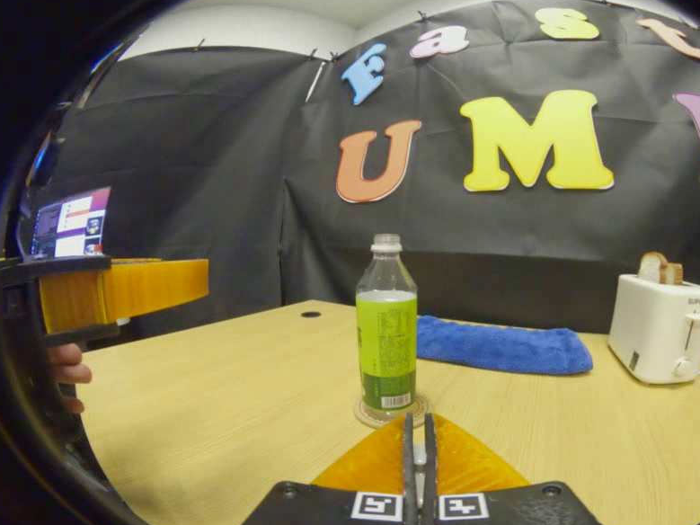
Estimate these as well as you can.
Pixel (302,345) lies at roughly 21.4 inches from the camera.
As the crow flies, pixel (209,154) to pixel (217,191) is 7.0 inches.
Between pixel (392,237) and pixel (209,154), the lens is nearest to pixel (392,237).
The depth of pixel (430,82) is 29.0 inches.
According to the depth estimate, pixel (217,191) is 37.8 inches from the camera.
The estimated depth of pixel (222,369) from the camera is 17.2 inches.
